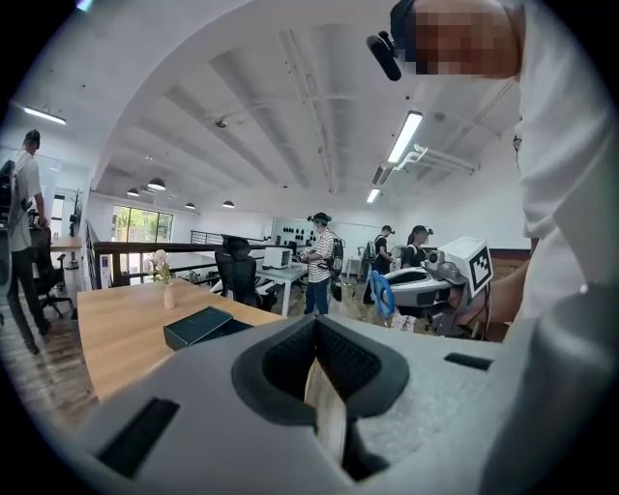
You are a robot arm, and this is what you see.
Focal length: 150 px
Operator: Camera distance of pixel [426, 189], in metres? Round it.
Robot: 3.42 metres, roughly.
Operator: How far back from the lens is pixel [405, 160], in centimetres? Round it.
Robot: It's 210 centimetres away.
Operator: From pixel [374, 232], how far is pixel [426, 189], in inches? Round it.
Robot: Around 92 inches.
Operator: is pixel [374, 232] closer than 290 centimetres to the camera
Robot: No
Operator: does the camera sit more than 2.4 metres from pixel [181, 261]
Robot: Yes
